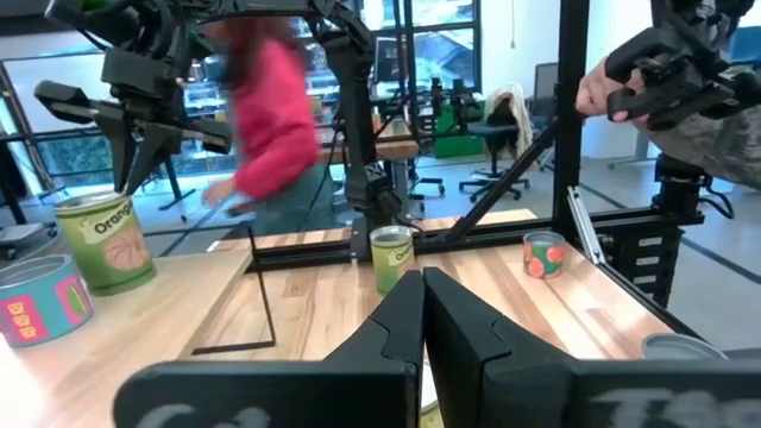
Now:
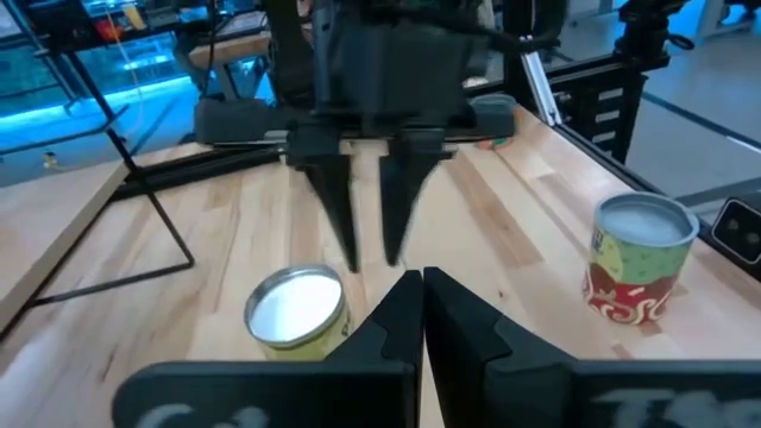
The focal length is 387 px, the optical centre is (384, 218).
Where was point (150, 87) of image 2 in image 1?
[218, 176]
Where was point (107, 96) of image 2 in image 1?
[179, 180]
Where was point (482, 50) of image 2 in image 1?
moved
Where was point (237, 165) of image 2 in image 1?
[312, 262]
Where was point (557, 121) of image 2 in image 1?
[601, 261]
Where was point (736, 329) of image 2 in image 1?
out of view
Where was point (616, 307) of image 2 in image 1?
out of view
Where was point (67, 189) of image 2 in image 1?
[210, 267]
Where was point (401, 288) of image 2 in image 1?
on the gripper
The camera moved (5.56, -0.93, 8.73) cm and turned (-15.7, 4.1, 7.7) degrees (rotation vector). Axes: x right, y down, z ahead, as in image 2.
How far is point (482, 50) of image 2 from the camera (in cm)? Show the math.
Match in image 1: it moved, so can't triangulate
Depth by eye ≈ 16.7 cm
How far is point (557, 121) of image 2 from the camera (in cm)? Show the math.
Match in image 1: (601, 261)
Lens distortion: small
With the camera's turn undone = (601, 261) rotated by (15.7, -4.1, -7.7) degrees = (566, 128)
Shift in x = 566 - 557 = 9 px, too small to triangulate
Depth by eye ≈ 59.2 cm
